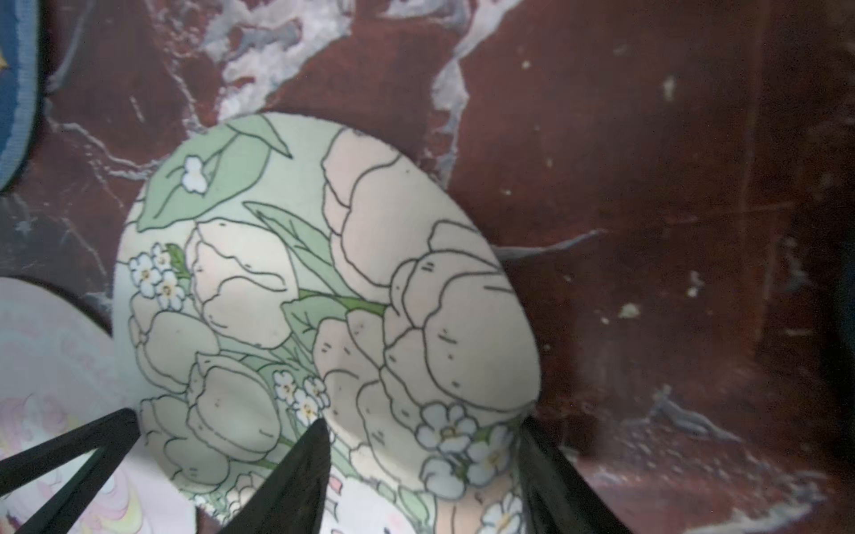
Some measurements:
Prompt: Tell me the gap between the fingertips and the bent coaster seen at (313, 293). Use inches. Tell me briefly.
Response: 2.1 in, roughly.

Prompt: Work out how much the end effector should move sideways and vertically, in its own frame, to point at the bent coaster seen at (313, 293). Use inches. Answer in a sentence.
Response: Move the gripper 1.3 in to the left and 1.5 in up.

